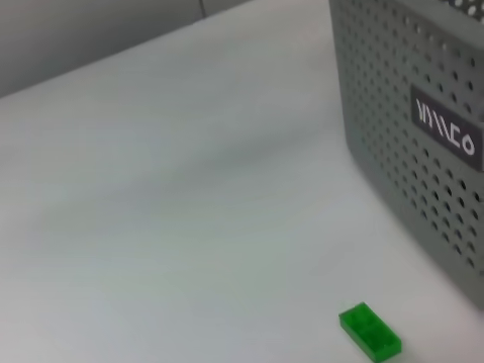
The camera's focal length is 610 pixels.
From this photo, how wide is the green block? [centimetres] approx. 1.8 centimeters
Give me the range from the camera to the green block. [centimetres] approx. 31.2 centimeters
